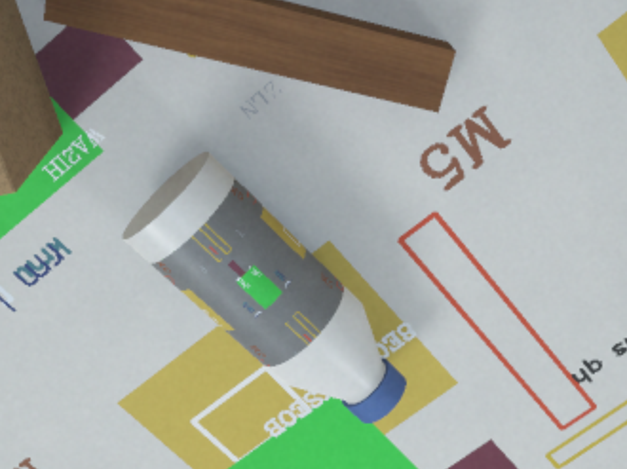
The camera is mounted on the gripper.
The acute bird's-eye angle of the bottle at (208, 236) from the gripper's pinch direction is 50°.
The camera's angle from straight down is 23°.
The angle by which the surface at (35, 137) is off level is 90°.
